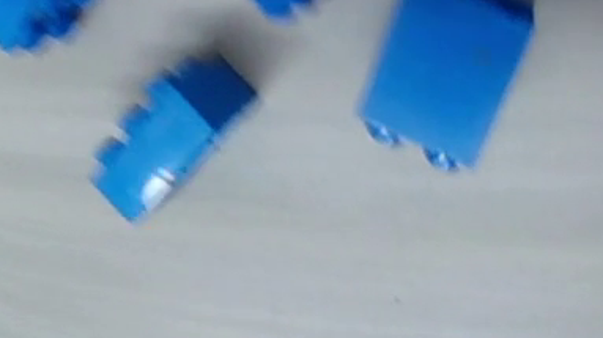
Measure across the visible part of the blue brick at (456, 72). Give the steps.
True span ~ 3.0 cm
Opposite edges: (385, 41), (504, 93)
Apparent span = sqrt((504 - 385)**2 + (93 - 41)**2) = 130 px
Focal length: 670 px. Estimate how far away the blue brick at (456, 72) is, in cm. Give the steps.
Distance from the camera = focal length * true span / apparent span = 670 * 3.0 / 130 = 15.5 cm
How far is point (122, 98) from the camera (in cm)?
21.8
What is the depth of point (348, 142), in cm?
19.8
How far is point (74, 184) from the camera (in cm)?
23.6
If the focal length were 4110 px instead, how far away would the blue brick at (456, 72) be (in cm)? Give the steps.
Distance from the camera = focal length * true span / apparent span = 4110 * 3.0 / 130 = 94.8 cm
